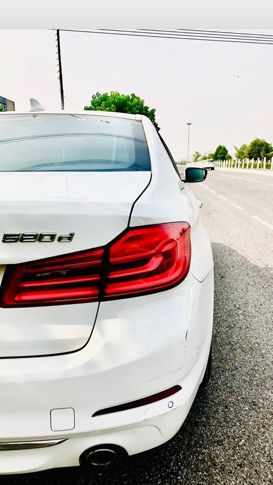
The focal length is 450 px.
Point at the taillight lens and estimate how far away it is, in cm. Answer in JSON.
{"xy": [149, 260], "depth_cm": 104.2}
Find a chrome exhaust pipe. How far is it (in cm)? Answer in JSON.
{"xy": [102, 455], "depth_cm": 106.2}
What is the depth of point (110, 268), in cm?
100.9
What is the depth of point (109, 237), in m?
0.992
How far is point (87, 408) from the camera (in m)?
0.997
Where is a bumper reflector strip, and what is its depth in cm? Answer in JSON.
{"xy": [140, 401], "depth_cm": 102.6}
